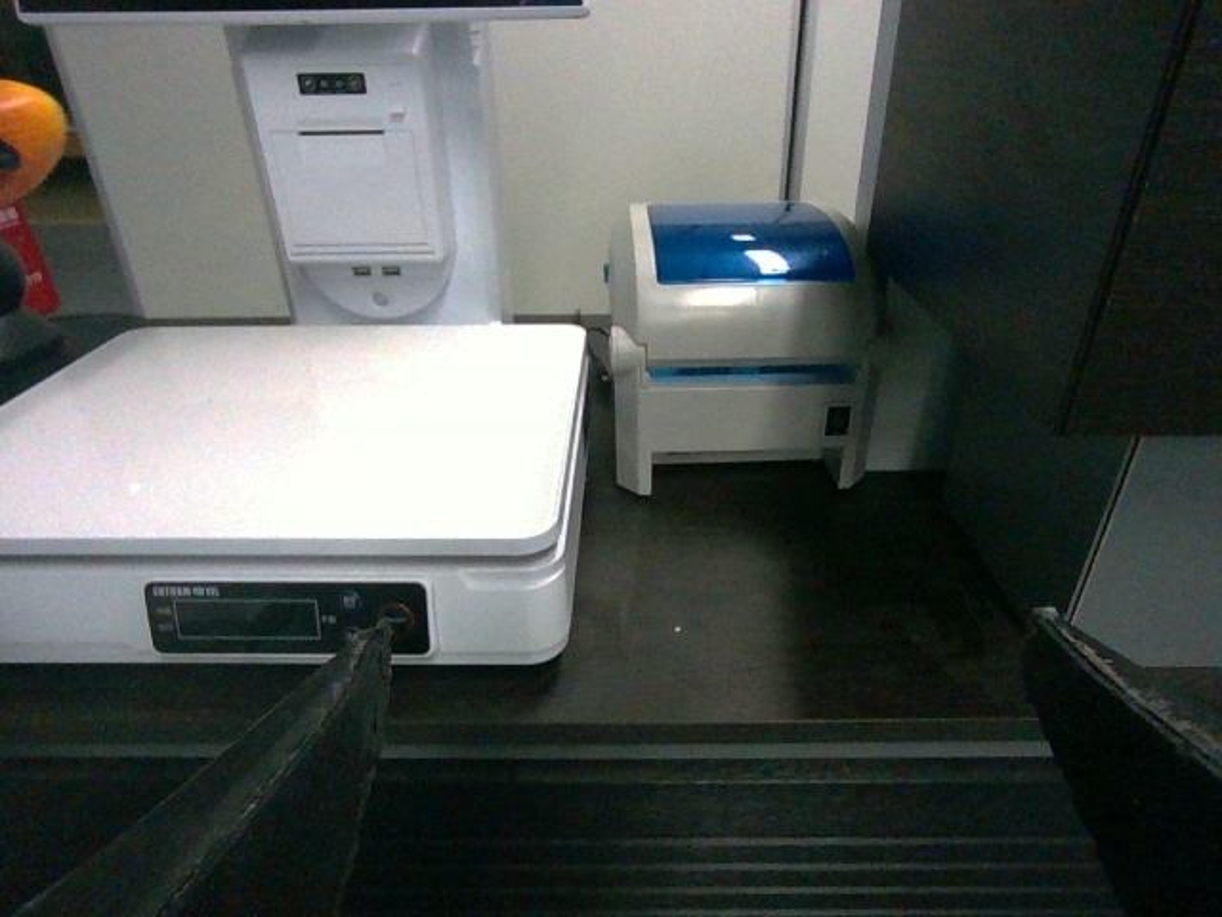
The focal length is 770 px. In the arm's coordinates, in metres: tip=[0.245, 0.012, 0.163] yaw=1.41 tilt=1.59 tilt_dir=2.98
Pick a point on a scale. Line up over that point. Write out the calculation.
Scale: pixel (193, 545)
Going straight down, the gripper lands: below the image
Offset right in the image: about -0.204 m
Offset up in the image: about 0.202 m
Image right, in the arm's axes = (cos(yaw), sin(yaw)) = (cos(1.41), sin(1.41)) = (0.160, 0.987)
Image up, in the arm's axes = (-sin(yaw), cos(yaw)) = (-0.987, 0.160)
Move = offset right * image right + offset up * image up = -0.204 * (0.160, 0.987) + 0.202 * (-0.987, 0.160) = (-0.232, -0.169) m
Goal = tip + move = (0.245, 0.012) + (-0.232, -0.169) = (0.013, -0.157) m
Length of the move = sqrt((-0.232)^2 + (-0.169)^2) = 0.287 m
Lined up before the move (within 0.02 m)? 0.287 >= 0.02, so no
